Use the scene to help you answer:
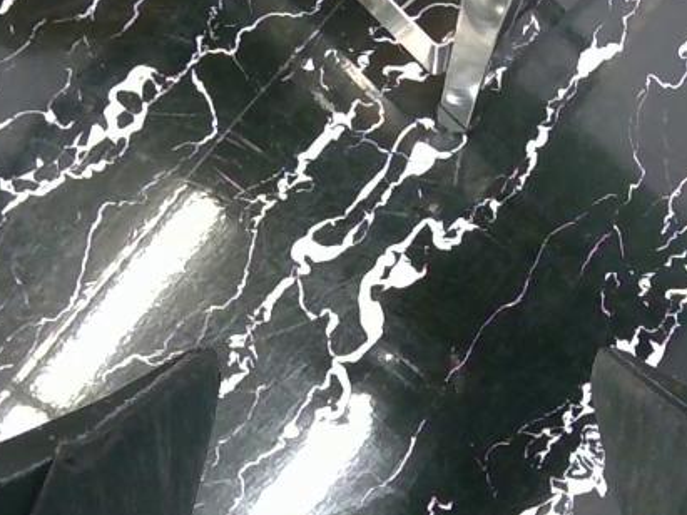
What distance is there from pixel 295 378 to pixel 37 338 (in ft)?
0.446

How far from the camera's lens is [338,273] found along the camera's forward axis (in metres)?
0.343

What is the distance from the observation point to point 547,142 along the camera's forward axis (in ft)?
1.121

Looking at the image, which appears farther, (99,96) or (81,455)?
(99,96)

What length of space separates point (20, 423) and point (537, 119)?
312 millimetres

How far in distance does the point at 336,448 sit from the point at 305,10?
234 mm

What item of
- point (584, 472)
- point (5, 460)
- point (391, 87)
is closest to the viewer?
point (5, 460)

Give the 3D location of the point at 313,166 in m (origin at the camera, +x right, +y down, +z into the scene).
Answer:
(-0.015, -0.048, 0.352)

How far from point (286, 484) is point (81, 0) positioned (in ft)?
0.929

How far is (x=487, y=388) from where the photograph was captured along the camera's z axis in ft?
1.076

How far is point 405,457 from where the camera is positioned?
1.075 feet

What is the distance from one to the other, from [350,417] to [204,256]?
11.3 cm

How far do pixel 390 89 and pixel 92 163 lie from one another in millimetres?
163

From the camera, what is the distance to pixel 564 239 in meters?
0.334

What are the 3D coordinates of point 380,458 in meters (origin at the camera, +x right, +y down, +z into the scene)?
(0.019, 0.102, 0.329)

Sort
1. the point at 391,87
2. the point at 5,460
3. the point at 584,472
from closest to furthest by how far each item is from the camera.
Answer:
the point at 5,460
the point at 584,472
the point at 391,87

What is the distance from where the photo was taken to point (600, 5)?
349 mm

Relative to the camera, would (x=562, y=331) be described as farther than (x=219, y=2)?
No

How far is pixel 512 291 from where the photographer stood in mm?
333

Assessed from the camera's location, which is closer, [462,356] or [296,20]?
[462,356]

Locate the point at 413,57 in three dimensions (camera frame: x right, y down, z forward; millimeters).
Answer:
(38, -108, 355)

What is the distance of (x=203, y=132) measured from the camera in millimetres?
361

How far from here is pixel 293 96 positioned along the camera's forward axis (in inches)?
14.11
